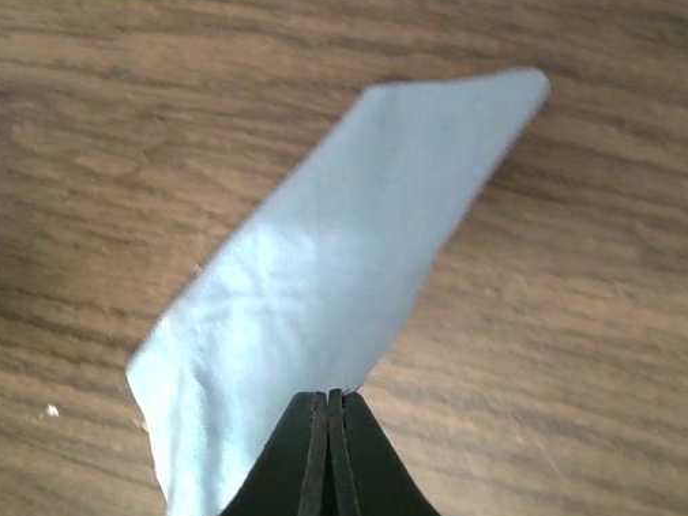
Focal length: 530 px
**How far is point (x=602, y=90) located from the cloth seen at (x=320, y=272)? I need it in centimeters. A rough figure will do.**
Roughly 9 cm

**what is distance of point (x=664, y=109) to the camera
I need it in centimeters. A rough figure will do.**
Roughly 14 cm

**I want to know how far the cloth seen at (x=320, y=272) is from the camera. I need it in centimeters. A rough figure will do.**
Roughly 16 cm

